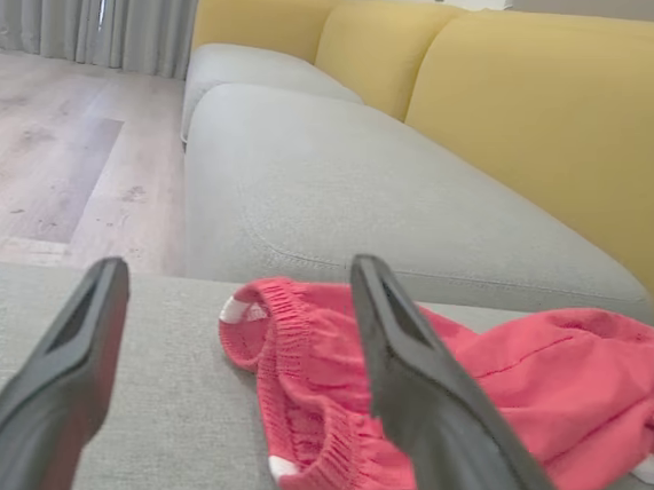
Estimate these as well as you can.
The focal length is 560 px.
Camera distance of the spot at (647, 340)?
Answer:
0.42 m.
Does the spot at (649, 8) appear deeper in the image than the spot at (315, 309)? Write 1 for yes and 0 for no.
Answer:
1
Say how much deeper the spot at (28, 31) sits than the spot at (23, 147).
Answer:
1.46 m.
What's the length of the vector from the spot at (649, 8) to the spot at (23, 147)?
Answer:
1.73 m.
